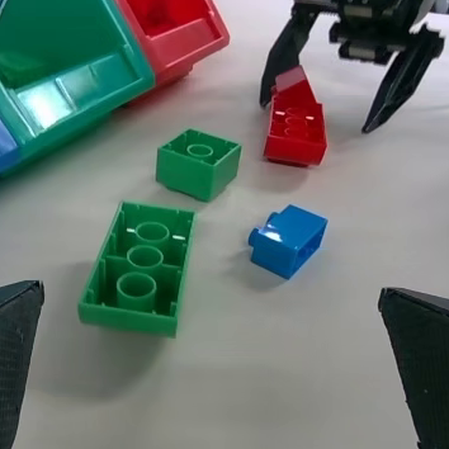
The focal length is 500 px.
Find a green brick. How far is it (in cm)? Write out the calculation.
Position in the image: (133, 292)
Edge pixels: (96, 260), (184, 274)
Size in the image = √((184 - 96)² + (274 - 260)²) = 89 px
Physical size ≈ 3.0 cm
Depth = focal length · physical size / size in the image = 500 · 3.0 / 89 = 16.9 cm
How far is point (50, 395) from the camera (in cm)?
15.5
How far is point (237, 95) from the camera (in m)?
0.365
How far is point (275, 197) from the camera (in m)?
0.260
